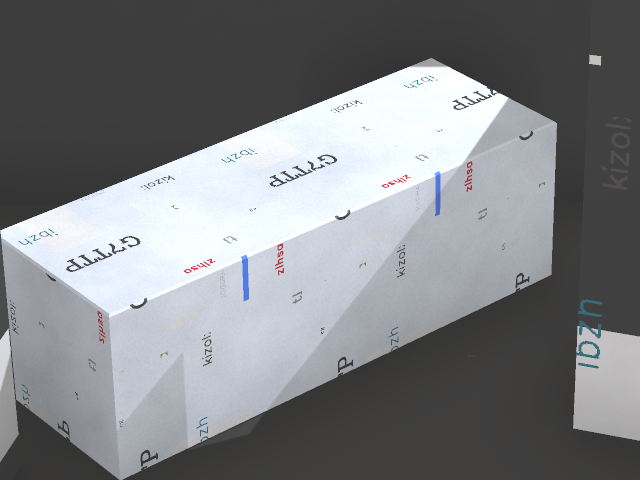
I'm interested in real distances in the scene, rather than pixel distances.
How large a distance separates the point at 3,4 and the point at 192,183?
132 millimetres

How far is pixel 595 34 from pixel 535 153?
5.57 inches

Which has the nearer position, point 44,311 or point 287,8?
point 44,311

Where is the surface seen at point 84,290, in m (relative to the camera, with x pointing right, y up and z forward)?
(-0.080, -0.017, 0.862)

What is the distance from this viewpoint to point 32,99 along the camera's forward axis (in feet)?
3.357

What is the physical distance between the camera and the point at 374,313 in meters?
0.935

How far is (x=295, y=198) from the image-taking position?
2.995 feet

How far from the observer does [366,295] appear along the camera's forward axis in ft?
3.046

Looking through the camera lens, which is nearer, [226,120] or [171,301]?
[171,301]

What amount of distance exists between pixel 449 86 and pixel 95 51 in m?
0.143

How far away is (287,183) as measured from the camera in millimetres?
922

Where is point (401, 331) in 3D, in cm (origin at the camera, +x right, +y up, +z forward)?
(3.0, -3.4, 94.9)

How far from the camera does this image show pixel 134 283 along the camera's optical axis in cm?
86.5

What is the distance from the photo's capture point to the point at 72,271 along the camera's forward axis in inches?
34.36

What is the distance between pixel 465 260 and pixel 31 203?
19.7 cm

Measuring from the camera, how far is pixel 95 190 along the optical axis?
3.427ft

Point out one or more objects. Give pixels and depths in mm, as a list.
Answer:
- box (275, 261): 890 mm
